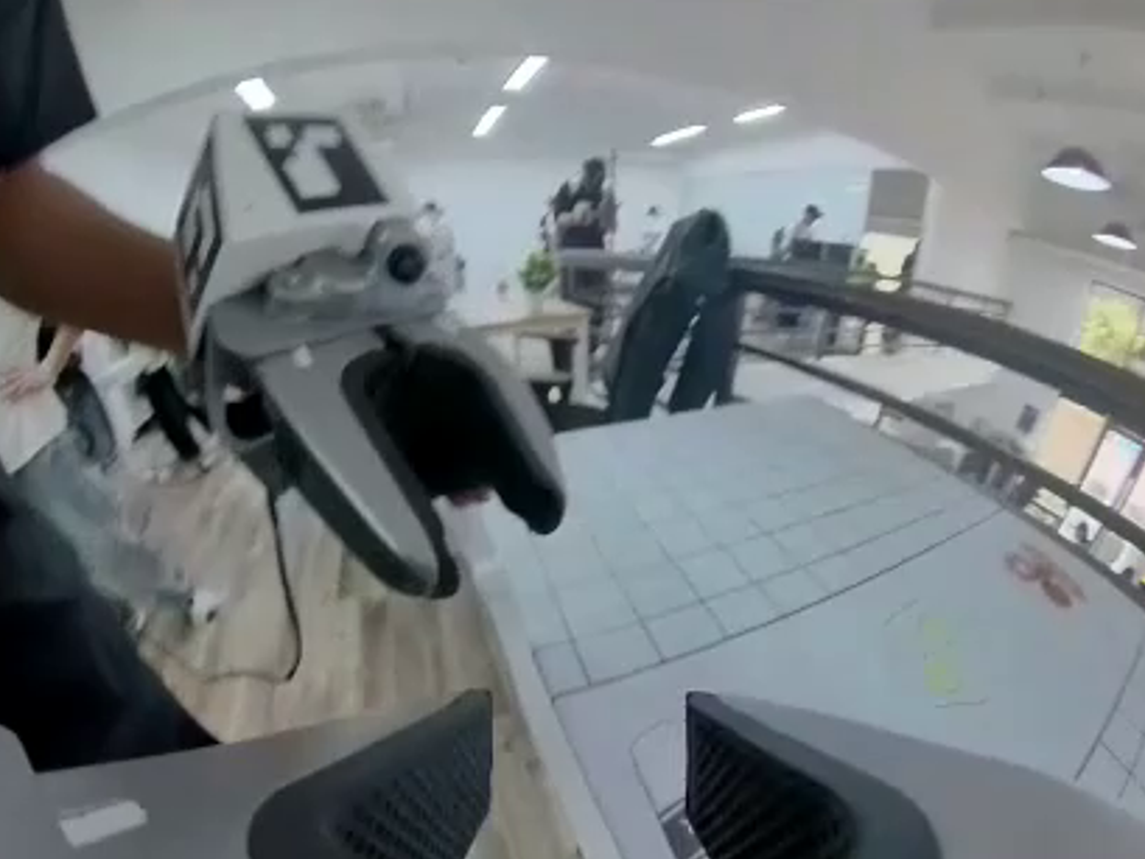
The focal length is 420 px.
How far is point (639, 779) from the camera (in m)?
0.260
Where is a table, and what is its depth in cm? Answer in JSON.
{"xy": [869, 516], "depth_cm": 51.2}
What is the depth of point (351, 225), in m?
0.125
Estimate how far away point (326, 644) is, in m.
1.172
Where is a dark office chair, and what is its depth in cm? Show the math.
Position in the image: (673, 320)
Endpoints: (627, 310), (741, 324)
Size in the image = √((741 - 627)² + (324 - 310)²) = 115 px
Physical size ≈ 30.4 cm
Depth = focal length × physical size / size in the image = 420 × 30.4 / 115 = 111.0 cm
